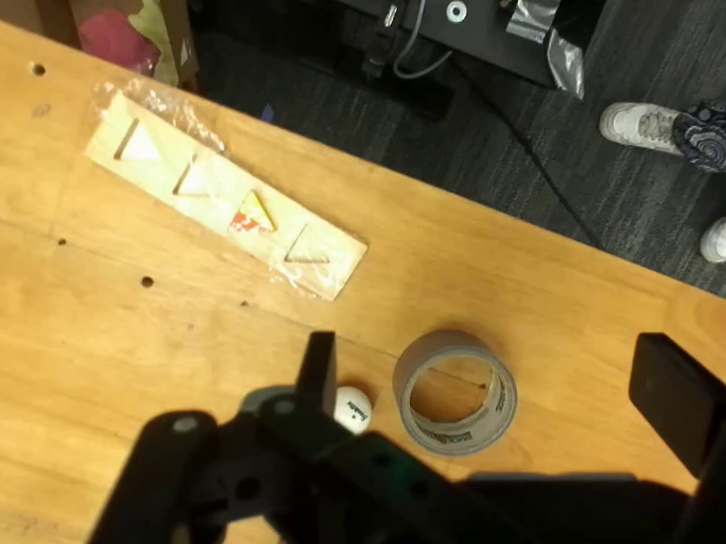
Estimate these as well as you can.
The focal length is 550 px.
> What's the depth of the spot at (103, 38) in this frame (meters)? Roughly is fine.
1.20 m
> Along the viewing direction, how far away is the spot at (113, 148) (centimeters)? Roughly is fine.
42 cm
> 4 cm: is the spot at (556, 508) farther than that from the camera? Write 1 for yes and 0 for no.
1
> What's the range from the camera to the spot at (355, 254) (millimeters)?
434 mm
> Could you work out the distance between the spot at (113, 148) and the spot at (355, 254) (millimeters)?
195 mm
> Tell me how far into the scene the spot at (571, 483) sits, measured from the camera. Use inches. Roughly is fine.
4 in
